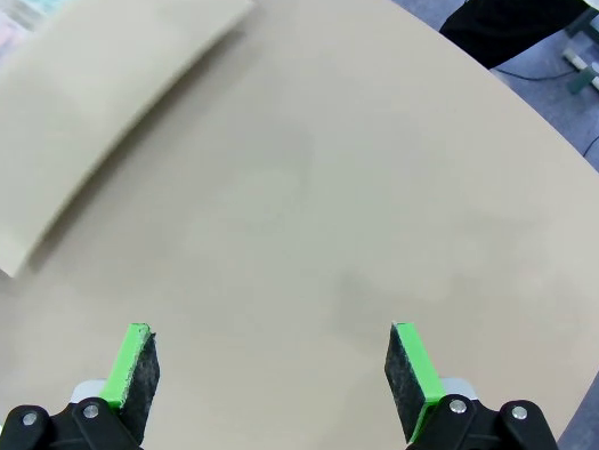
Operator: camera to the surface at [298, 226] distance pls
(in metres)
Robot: about 0.343 m
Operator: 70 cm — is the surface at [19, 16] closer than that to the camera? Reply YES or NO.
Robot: YES
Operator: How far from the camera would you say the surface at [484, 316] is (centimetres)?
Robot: about 33.3 cm
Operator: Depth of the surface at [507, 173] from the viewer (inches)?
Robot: about 14.3 in
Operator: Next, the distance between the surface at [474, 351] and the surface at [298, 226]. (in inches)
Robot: about 7.4 in
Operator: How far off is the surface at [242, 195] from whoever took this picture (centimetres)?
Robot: about 34.6 cm
